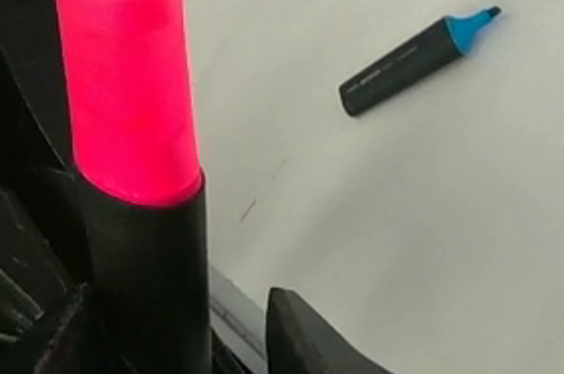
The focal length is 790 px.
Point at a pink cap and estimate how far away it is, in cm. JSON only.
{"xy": [123, 31], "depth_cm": 10.5}
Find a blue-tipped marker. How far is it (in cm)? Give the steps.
Location: (440, 45)
Edges: (340, 101), (500, 10)
Span in pixels = sqrt((500 - 340)^2 + (101 - 10)^2) = 184 px
Real span ≈ 9.8 cm
Distance from the camera = focal length * real span / span in pixels = 790 * 9.8 / 184 = 42.1 cm
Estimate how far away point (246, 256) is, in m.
0.48
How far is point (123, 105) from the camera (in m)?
0.11
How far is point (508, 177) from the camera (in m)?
0.39
